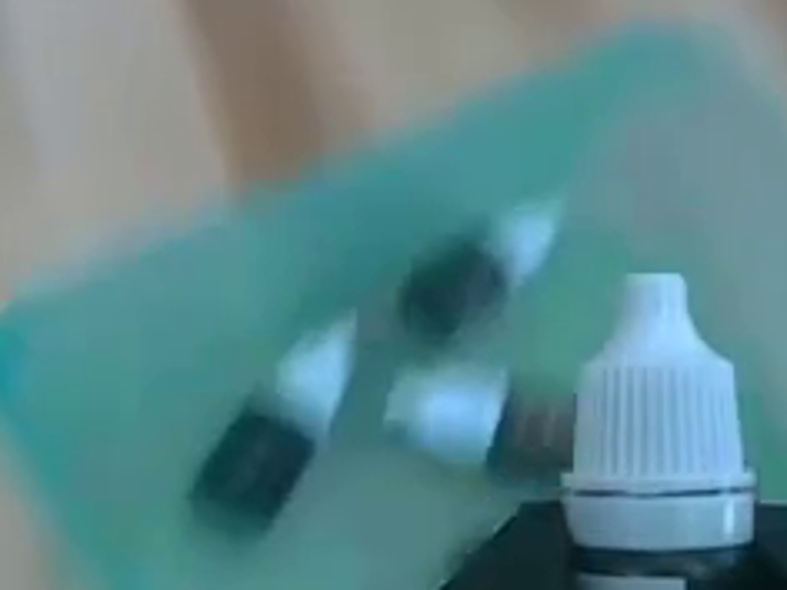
To fit around the white cap at pixel column 448, row 401, the fingers should spread 0.03 m.
From the camera's viewpoint, the farther of the white cap at pixel column 448, row 401 and the small dropper bottle at pixel column 655, row 485 is the white cap.
